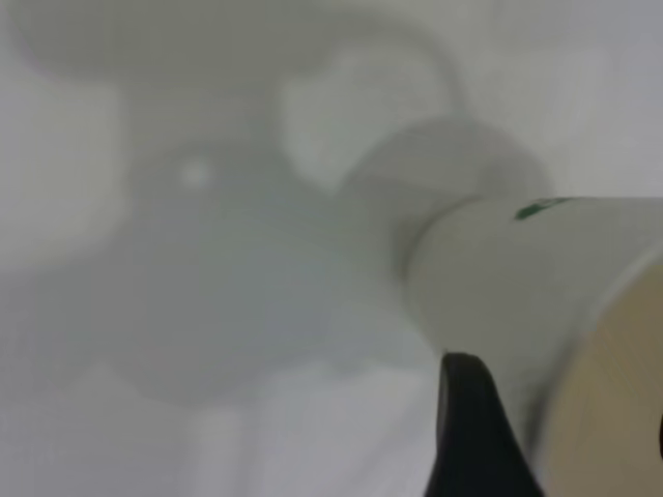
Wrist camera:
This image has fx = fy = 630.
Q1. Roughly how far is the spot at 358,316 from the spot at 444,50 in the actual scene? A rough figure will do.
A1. About 100 millimeters.

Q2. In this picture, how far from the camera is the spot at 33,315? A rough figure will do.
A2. About 210 millimeters.

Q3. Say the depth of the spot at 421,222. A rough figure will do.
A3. About 233 millimeters.

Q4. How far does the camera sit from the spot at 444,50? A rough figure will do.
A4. About 222 millimeters.

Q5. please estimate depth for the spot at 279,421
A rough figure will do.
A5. About 238 millimeters.

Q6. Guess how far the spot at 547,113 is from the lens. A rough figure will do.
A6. About 235 millimeters.

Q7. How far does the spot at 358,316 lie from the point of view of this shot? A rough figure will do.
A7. About 236 millimeters.

